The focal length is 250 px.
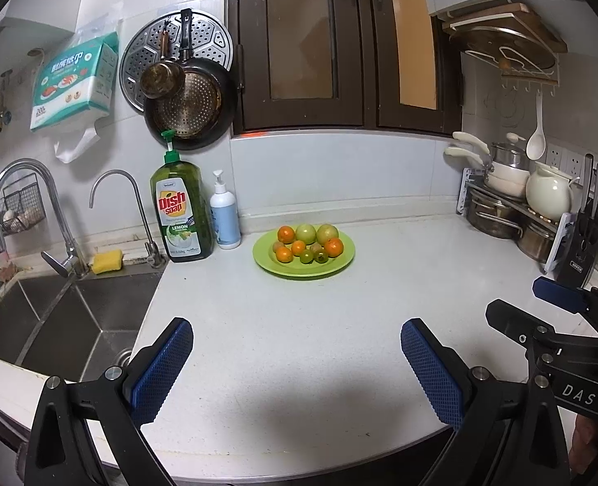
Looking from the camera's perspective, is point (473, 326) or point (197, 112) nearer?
point (473, 326)

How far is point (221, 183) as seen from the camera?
537 millimetres

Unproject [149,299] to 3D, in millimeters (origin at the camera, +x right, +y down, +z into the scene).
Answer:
(-394, 149, 570)

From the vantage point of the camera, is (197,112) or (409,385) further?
(197,112)

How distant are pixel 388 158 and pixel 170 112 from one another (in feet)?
1.895

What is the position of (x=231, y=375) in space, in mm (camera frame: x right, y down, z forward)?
(-89, 175, 292)

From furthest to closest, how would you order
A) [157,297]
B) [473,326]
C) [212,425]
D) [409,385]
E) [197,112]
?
[197,112] > [157,297] > [473,326] > [409,385] > [212,425]

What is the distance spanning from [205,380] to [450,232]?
0.697 meters

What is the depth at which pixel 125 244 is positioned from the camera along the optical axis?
0.606 meters

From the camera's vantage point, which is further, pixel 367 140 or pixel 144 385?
pixel 367 140

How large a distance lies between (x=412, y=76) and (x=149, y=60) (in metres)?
0.751

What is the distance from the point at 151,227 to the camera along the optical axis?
61.4cm

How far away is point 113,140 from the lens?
0.485 metres

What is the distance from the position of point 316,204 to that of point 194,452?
621mm

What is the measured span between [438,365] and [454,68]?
38.17 inches

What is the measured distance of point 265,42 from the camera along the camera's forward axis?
510 mm

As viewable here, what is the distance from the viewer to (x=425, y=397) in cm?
24.4

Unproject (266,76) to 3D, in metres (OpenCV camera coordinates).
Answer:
(-0.084, -0.441, 0.561)

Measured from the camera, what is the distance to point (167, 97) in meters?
0.432

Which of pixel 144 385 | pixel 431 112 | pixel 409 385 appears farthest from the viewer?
pixel 431 112

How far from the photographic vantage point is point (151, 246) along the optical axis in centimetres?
54.3

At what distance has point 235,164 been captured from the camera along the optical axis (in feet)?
1.950

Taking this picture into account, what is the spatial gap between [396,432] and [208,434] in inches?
8.41
